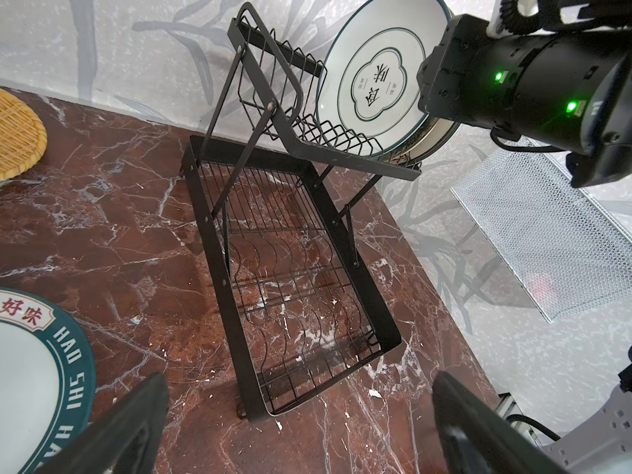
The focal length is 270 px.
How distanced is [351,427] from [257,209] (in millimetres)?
383

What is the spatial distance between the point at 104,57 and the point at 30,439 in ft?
1.62

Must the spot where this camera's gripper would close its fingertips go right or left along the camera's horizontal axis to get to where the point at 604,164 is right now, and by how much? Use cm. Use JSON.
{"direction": "right", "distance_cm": 16.5}

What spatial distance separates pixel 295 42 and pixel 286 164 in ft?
0.75

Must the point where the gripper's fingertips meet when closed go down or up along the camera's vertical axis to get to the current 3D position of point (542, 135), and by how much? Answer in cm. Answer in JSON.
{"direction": "up", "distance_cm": 10.8}

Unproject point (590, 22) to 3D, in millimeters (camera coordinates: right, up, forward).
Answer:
(142, 105, 147)

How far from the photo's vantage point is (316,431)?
36.9 cm

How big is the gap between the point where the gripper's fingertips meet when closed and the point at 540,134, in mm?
197

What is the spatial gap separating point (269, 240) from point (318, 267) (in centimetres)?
11.5

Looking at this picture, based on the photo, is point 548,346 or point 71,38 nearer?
point 71,38

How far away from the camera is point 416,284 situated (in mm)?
741

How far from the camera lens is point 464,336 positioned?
0.79 metres

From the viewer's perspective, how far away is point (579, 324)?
0.62 metres

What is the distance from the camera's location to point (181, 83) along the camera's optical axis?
0.50 m

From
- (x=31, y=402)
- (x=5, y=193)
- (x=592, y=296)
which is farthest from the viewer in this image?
(x=592, y=296)

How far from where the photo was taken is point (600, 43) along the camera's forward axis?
0.482ft

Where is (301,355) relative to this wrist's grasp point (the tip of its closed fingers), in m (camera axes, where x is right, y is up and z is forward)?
(-0.019, -0.124, 0.321)

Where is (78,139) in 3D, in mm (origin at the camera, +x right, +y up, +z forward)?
(-363, 139, 381)

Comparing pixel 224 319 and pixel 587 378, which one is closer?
pixel 224 319

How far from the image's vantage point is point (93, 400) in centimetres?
23.7

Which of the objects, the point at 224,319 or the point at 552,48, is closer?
the point at 552,48

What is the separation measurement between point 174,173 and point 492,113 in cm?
45.6

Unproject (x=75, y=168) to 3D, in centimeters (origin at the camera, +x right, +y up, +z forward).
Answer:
(-34.4, 9.1, 35.6)

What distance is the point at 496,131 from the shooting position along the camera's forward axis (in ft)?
0.70

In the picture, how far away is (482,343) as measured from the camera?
758 millimetres

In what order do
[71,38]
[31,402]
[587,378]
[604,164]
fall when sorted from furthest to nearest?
[587,378] > [71,38] > [31,402] > [604,164]

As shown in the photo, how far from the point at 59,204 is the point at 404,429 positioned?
60.6cm
